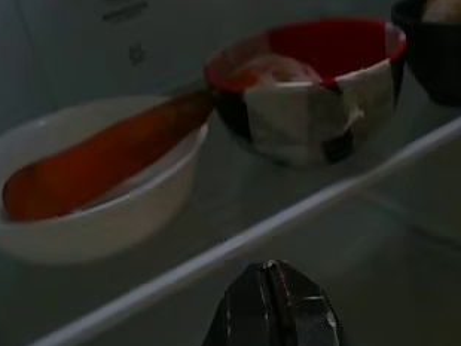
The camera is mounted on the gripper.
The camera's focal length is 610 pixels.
To push the white bowl at pixel (146, 201) aside, should the gripper travel along the left or right part of the frame?
left
Someone sees this photo reflected in a mirror. Which half, left or right, should they look at to find the carrot?
right
